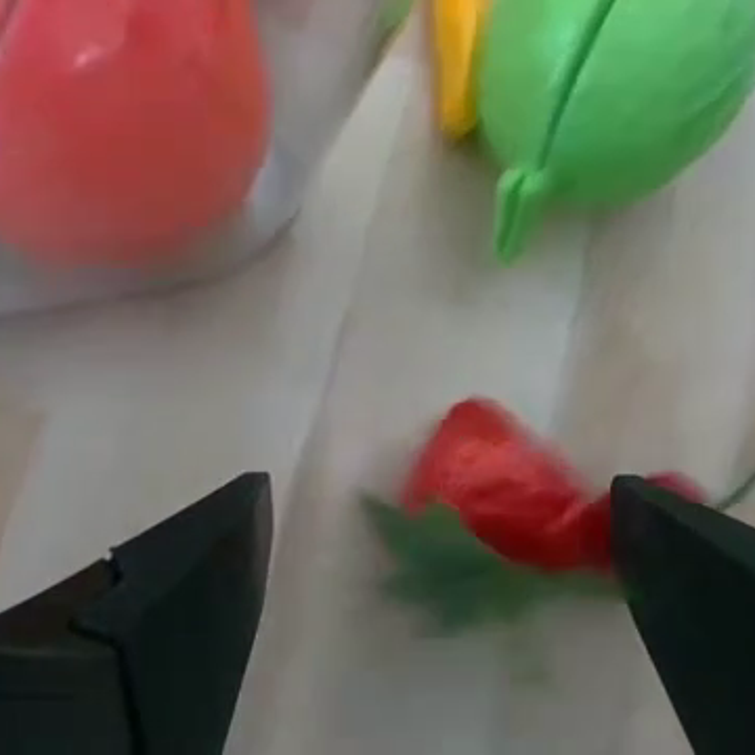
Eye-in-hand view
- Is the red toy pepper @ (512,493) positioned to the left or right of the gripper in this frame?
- right
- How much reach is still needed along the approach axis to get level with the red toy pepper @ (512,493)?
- roughly 0.8 cm
